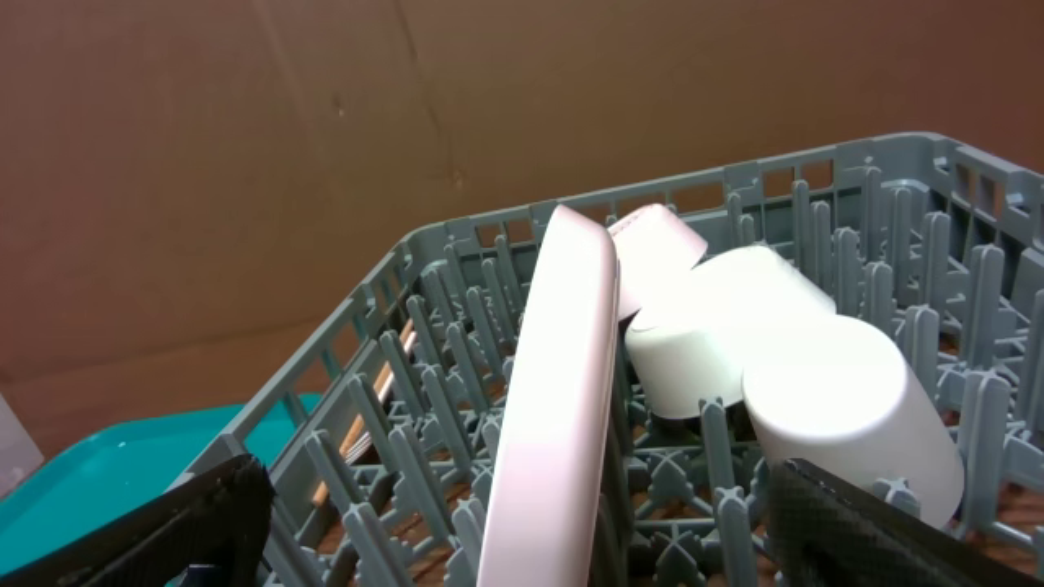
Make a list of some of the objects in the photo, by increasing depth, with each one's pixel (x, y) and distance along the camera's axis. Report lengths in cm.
light pink plate: [540, 524], 10.8 cm
white cup: [837, 395], 19.0 cm
white cup: [690, 343], 26.7 cm
white cup: [654, 247], 36.9 cm
wooden chopsticks: [353, 437], 39.7 cm
gray plastic dish rack: [395, 403], 43.1 cm
teal plastic tray: [119, 468], 48.6 cm

